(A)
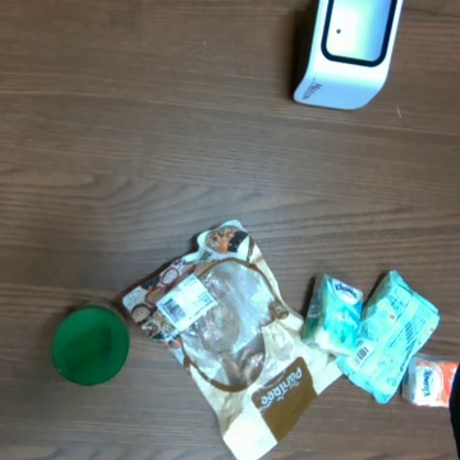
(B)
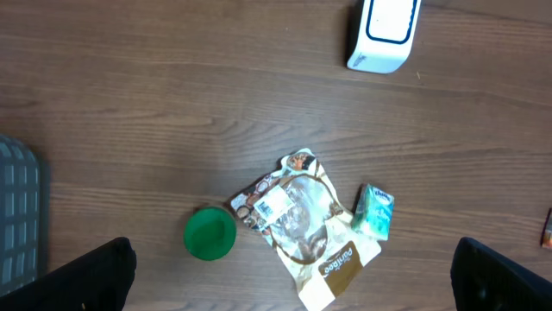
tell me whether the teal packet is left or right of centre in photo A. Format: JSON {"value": "right"}
